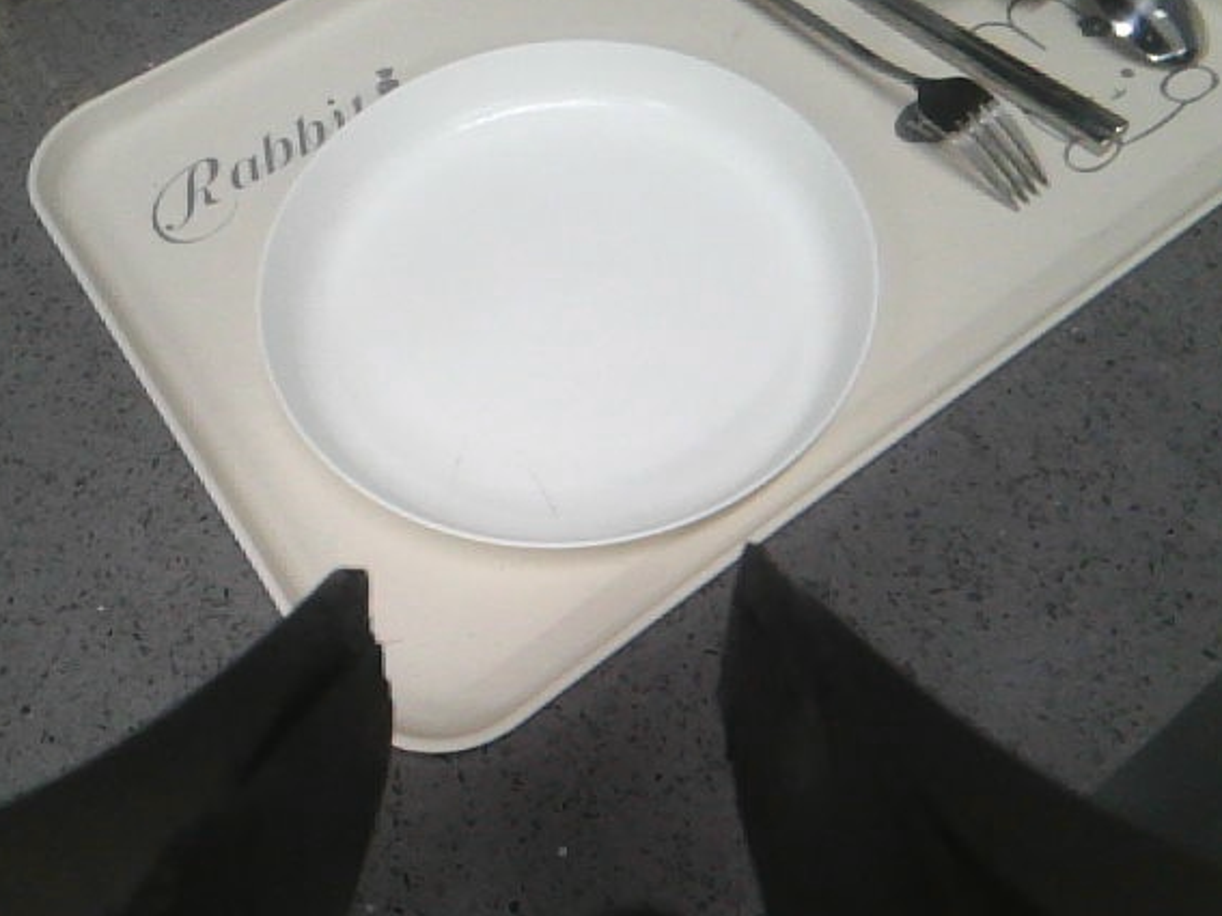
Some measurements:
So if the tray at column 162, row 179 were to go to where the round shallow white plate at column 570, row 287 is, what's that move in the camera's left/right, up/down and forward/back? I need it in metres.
right: 0.141, then down: 0.041, then back: 0.036
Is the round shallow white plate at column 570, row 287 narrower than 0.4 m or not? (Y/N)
Y
